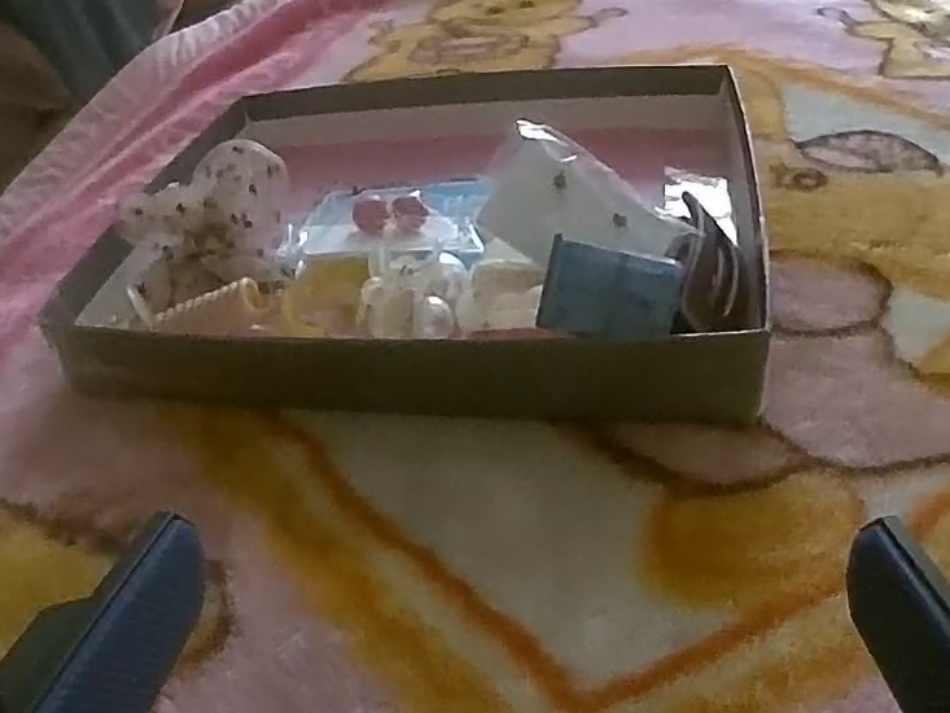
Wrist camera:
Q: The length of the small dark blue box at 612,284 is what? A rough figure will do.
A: 4 centimeters
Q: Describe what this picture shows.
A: An open shallow cardboard box holding assorted small items, including hair accessories and clear plastic packets, sits between two dark gripper fingers.
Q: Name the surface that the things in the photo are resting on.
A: a soft patterned blanket
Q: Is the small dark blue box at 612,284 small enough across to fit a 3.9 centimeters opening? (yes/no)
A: Yes
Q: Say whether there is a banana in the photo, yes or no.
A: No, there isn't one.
